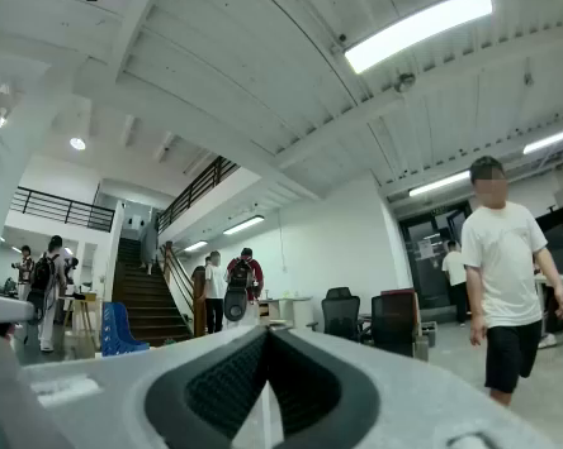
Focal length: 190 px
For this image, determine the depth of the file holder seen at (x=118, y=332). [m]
The depth is 0.68 metres.
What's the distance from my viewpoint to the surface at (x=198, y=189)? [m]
Depth: 4.42 metres.
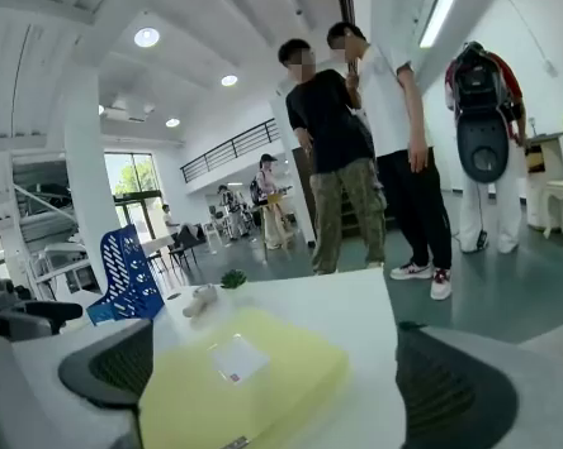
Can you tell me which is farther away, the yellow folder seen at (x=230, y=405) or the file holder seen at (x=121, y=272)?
The file holder is further away.
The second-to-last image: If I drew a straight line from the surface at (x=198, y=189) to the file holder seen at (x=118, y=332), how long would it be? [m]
roughly 4.18 metres
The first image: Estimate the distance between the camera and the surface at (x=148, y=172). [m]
It's about 6.79 metres away.
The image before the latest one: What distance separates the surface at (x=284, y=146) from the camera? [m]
About 2.45 metres from the camera.
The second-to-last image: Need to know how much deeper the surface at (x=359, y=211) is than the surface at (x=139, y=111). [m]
1.65 metres more distance.
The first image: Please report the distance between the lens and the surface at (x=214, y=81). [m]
1.49 metres, roughly.
